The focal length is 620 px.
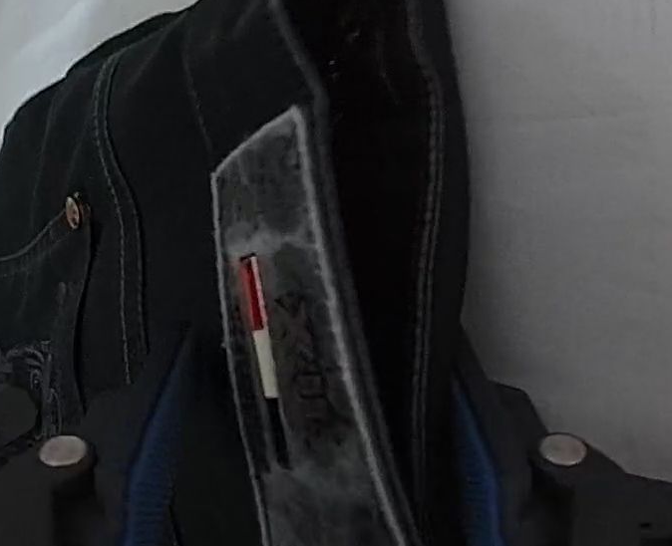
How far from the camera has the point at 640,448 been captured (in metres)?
0.088

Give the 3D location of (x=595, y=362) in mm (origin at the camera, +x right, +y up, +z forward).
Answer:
(43, -16, 95)

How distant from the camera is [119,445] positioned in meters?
0.086

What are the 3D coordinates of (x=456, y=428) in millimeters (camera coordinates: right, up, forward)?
(20, -26, 96)

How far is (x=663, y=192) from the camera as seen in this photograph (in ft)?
0.292

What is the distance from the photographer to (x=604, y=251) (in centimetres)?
9.6

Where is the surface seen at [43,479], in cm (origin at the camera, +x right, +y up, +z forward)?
(-4.0, -3.0, 7.4)

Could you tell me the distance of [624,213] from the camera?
0.308 ft

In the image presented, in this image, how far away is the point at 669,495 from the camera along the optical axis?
0.071 meters

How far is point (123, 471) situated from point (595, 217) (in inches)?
3.33

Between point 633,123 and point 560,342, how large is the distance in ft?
0.130

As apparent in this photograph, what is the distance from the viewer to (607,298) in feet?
0.311

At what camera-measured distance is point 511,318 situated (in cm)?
10.8

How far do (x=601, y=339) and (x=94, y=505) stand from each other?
0.082 m

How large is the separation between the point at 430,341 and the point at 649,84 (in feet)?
0.191

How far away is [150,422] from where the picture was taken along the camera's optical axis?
0.091m
